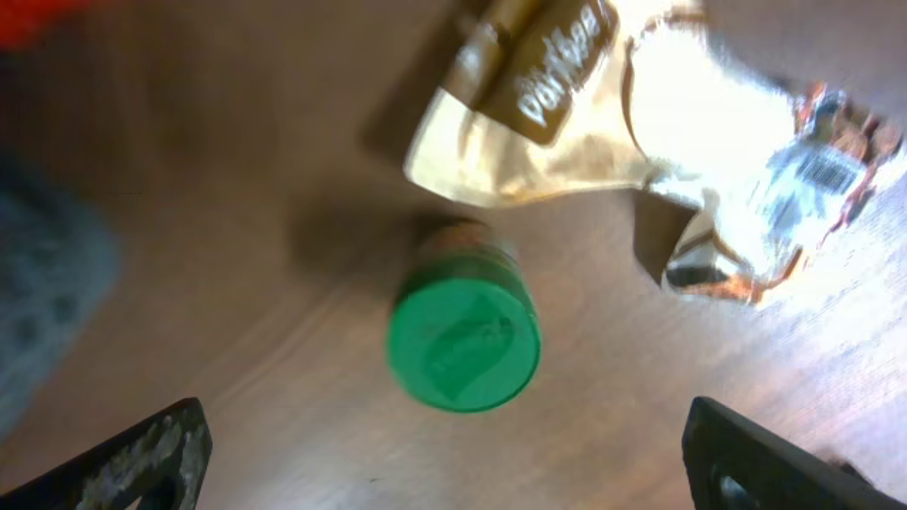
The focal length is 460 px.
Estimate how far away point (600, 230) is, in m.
0.258
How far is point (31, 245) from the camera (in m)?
0.237
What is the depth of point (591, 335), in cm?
28.1
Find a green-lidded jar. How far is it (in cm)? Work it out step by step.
Location: (464, 339)
Edge pixels: (393, 316), (536, 316)
Apparent span = 536 - 393 = 143 px
Physical span: about 5.8 cm
Depth = focal length * physical span / apparent span = 460 * 5.8 / 143 = 18.7 cm
